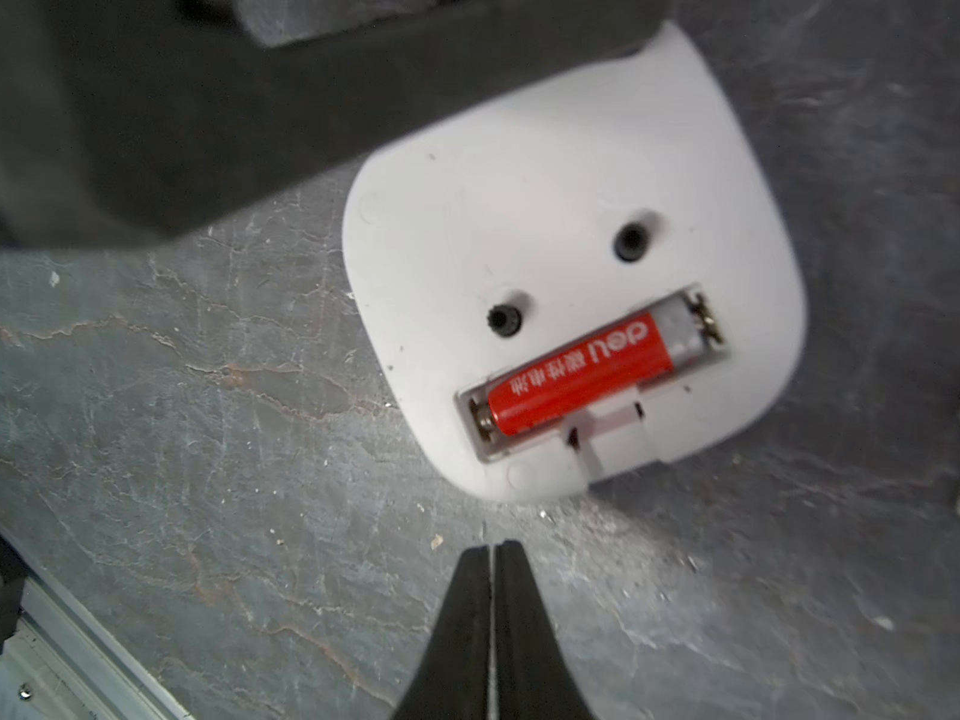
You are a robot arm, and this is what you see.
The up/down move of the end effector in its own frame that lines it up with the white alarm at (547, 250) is 6.6cm up.
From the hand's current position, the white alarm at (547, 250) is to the right.
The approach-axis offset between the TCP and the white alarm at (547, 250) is 2.7cm.
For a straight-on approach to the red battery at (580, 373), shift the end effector 1.9cm right and 4.4cm up.
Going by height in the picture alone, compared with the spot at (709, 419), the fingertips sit lower.
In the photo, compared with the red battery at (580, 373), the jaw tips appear lower.
